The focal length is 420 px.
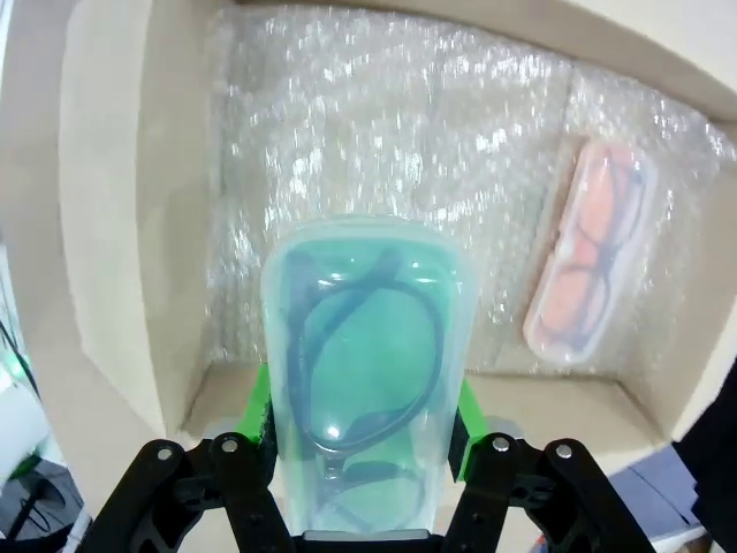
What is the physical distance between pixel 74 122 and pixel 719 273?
1.396 ft

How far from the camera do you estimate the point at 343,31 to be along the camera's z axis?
207 mm

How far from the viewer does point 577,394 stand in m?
0.299

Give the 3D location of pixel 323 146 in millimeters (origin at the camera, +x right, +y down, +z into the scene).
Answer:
(-28, -82, 237)

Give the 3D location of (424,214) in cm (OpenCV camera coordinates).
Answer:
(3.5, -4.4, 25.9)

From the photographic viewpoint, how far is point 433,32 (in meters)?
0.210

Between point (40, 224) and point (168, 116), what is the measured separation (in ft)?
0.654

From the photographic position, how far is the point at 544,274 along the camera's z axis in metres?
0.273

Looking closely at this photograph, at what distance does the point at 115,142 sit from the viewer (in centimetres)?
15.3

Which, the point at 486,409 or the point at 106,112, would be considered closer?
the point at 106,112

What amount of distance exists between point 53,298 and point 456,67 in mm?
358

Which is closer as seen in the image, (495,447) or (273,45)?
(495,447)

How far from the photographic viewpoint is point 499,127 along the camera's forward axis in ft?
0.776

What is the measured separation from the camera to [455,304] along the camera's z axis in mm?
105

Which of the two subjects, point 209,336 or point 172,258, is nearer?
point 172,258

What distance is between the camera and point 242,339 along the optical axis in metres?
0.285

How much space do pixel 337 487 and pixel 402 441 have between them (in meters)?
0.026

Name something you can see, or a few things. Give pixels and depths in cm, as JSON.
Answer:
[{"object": "teal-green case", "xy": [362, 346], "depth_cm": 10.5}]
